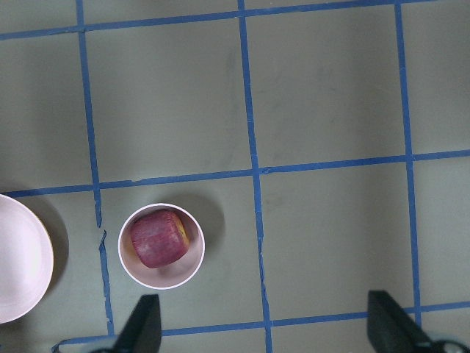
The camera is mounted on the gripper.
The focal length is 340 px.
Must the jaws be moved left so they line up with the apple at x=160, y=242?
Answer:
yes
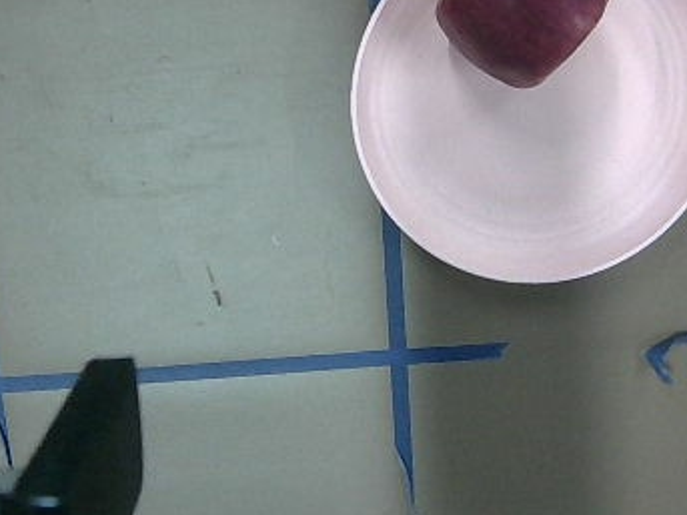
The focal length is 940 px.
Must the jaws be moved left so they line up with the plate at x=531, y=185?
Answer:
no
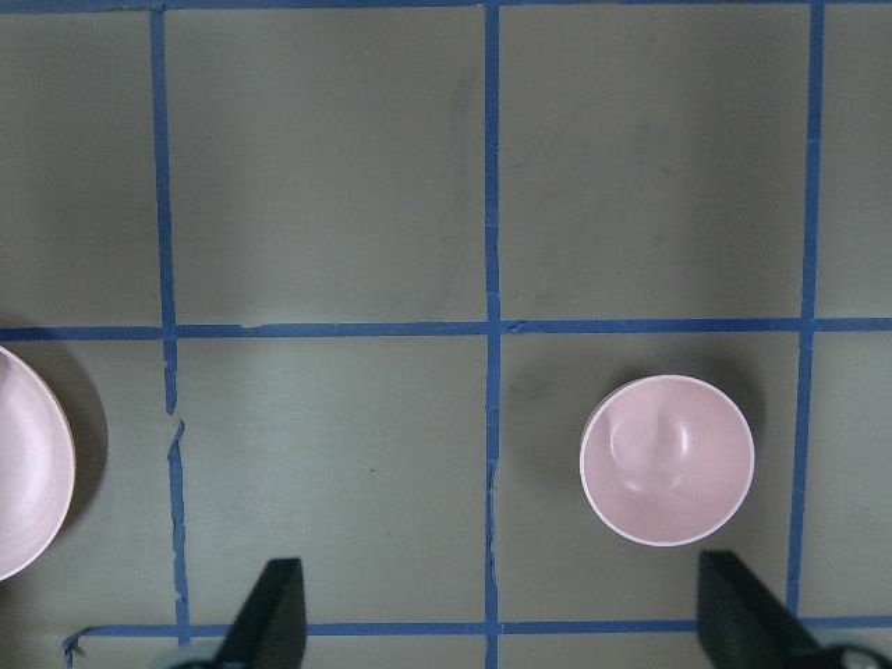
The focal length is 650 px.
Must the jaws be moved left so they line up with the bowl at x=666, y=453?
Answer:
no
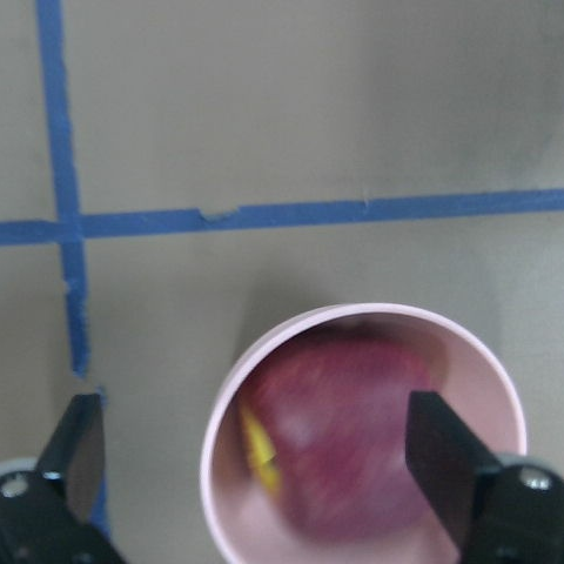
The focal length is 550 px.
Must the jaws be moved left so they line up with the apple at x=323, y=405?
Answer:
no
